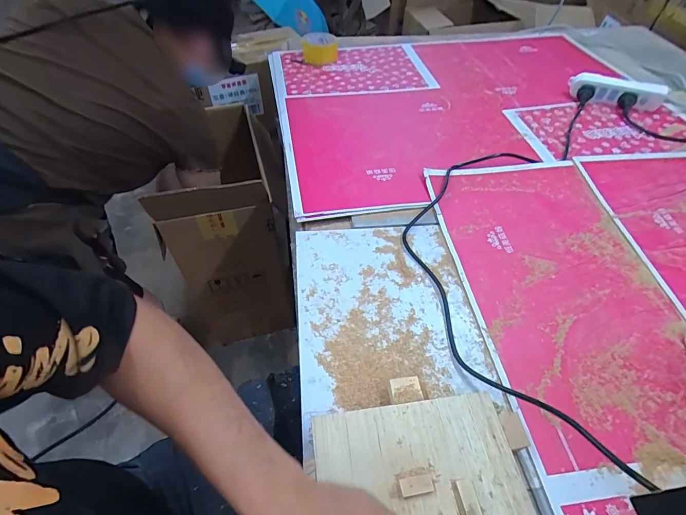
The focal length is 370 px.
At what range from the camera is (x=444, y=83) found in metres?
0.946

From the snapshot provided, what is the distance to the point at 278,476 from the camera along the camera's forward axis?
29.1cm

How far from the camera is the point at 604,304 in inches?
21.87

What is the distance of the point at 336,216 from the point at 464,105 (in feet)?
1.578

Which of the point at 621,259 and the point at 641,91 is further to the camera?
the point at 641,91

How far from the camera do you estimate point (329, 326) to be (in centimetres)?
51.6

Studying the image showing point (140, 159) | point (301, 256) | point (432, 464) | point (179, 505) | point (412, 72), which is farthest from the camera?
point (412, 72)

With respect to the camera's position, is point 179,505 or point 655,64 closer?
point 179,505

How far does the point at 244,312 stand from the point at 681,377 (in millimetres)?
995

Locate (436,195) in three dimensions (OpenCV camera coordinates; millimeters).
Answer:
(171, -114, 674)

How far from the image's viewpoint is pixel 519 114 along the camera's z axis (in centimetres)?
86.8

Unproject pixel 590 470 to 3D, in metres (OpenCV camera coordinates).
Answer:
(0.278, 0.239, 0.413)

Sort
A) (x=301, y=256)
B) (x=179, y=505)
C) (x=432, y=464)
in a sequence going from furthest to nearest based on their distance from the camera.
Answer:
(x=301, y=256)
(x=179, y=505)
(x=432, y=464)

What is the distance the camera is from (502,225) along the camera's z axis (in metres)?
0.652

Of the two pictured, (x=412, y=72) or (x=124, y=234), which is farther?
(x=124, y=234)

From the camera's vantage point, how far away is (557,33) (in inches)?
46.14

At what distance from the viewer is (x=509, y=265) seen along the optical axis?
0.597 metres

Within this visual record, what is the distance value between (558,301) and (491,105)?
546 millimetres

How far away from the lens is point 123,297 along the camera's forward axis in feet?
1.050

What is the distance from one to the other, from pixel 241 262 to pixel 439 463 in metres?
0.730

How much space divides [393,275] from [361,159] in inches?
10.97

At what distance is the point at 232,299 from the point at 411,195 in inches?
25.61

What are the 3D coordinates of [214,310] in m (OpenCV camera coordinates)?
(-0.385, 0.159, 1.095)
